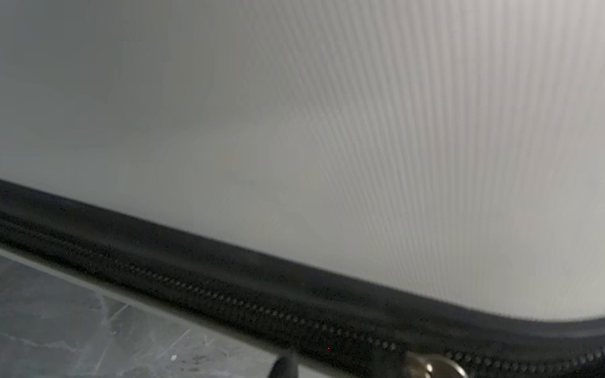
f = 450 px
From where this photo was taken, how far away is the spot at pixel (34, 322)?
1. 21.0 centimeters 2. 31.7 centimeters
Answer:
2
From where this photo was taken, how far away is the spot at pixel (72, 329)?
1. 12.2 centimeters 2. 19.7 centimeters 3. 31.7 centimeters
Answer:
3
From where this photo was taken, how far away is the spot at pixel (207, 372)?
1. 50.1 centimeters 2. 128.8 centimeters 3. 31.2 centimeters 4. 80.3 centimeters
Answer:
3
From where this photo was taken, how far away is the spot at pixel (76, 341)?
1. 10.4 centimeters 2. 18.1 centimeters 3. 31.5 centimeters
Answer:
3
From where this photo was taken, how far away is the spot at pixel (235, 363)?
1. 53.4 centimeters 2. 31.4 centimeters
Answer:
2
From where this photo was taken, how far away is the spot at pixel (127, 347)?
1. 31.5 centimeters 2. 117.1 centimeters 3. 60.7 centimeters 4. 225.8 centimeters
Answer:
1
